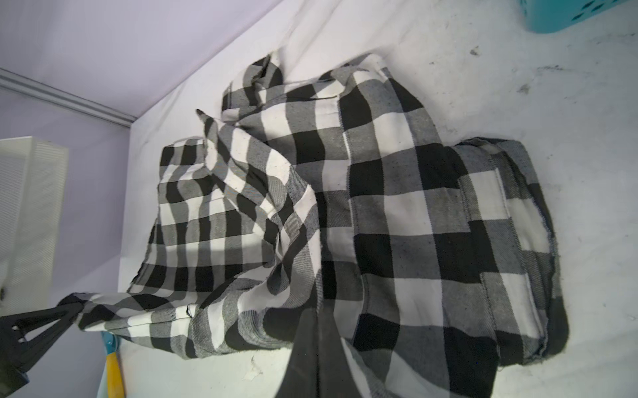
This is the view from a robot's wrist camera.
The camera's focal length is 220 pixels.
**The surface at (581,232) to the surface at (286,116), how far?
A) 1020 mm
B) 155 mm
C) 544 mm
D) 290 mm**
D

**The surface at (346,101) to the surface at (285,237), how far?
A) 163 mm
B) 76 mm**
A

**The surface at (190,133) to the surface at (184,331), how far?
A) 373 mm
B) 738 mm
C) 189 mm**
A

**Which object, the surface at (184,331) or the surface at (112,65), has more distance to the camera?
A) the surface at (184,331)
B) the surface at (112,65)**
B

